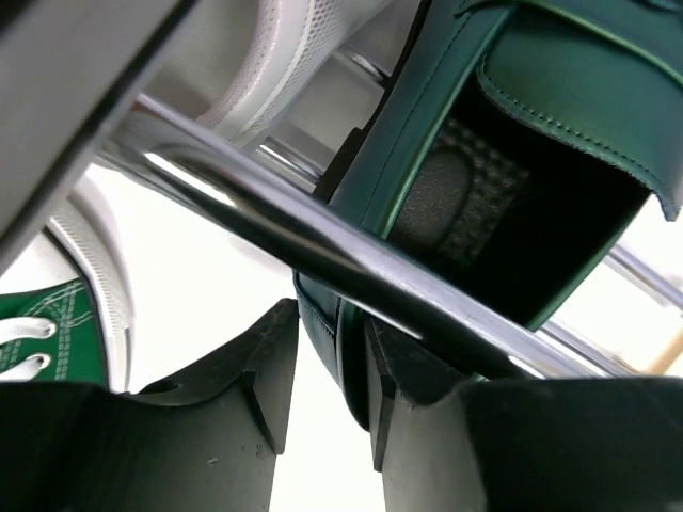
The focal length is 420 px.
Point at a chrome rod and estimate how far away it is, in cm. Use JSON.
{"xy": [160, 148], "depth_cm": 7.5}
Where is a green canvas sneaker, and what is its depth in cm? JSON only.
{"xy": [65, 298], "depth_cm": 20.9}
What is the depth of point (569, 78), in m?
0.123
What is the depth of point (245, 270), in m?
0.248
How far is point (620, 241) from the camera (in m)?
0.267
